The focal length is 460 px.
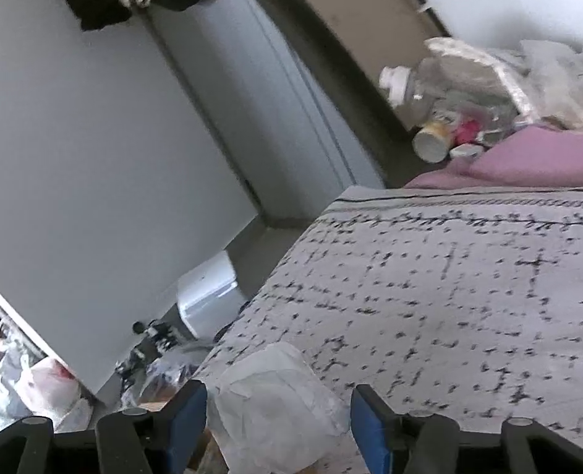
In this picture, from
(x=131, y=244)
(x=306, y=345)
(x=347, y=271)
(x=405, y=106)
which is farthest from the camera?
(x=131, y=244)

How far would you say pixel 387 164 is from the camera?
29.40 inches

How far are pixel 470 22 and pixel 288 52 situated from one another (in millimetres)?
527

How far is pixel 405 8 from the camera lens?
0.89 m

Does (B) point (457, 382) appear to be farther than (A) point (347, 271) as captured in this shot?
No

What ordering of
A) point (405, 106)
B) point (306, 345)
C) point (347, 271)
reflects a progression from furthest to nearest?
point (405, 106), point (347, 271), point (306, 345)

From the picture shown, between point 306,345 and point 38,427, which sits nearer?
point 38,427

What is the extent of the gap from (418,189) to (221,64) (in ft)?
3.15

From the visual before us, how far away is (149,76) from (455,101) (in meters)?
1.08

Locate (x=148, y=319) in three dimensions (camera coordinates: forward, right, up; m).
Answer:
(1.461, -0.475, -0.268)

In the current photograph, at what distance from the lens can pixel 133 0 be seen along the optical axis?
114.0 centimetres

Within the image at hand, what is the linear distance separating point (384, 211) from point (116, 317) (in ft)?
3.52

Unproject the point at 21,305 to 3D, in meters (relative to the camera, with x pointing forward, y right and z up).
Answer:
(1.168, -0.782, -0.185)

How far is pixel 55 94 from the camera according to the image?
47.92 inches

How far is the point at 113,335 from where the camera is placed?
1379 millimetres

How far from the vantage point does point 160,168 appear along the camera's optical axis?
1497 millimetres

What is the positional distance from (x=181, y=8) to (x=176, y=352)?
969mm

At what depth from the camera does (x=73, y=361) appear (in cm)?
128.2

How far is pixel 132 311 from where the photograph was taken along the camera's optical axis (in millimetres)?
1428

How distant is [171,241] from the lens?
1.53m

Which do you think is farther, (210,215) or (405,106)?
(210,215)

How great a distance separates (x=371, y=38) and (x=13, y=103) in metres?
1.00

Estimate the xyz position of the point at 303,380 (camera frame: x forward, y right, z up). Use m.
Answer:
(0.128, 0.004, -0.041)
